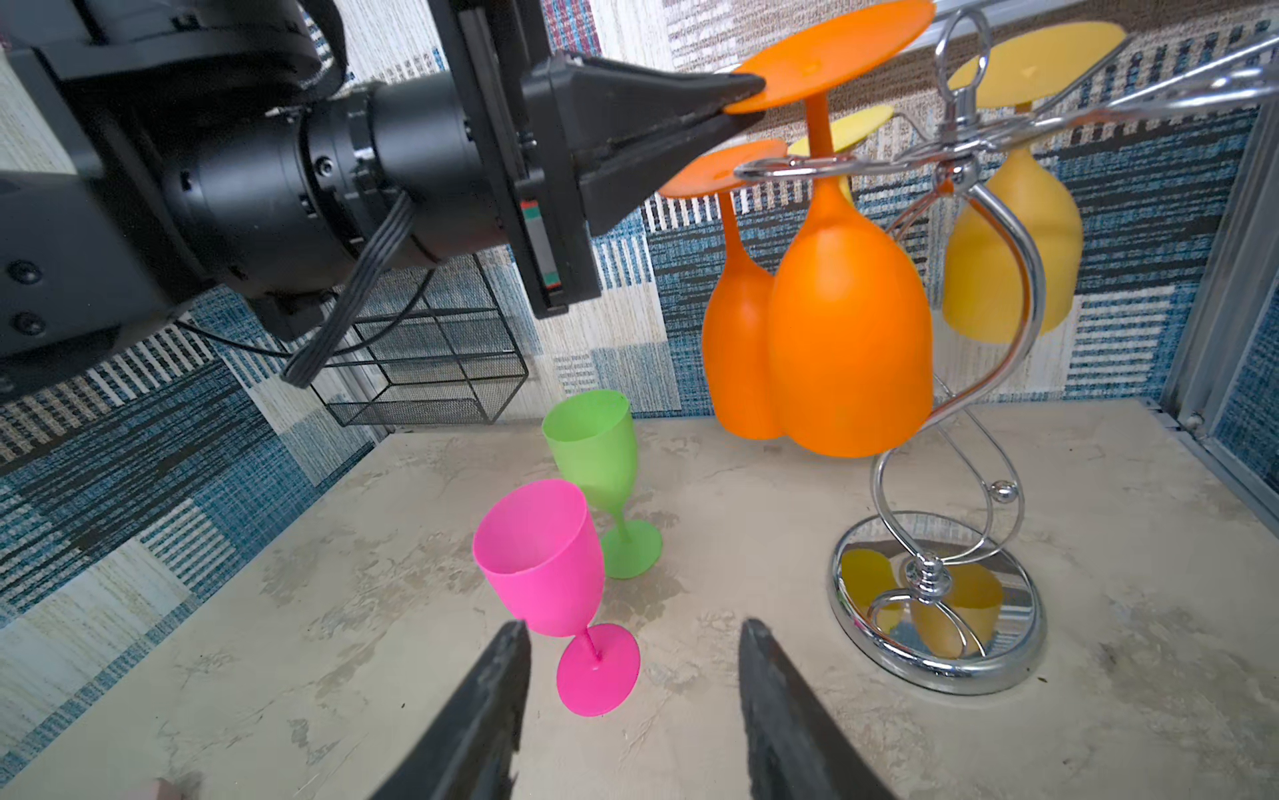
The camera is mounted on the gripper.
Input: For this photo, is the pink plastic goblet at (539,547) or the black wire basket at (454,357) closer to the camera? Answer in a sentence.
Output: Weighing the pink plastic goblet at (539,547) against the black wire basket at (454,357) for camera distance, the nearer is the pink plastic goblet.
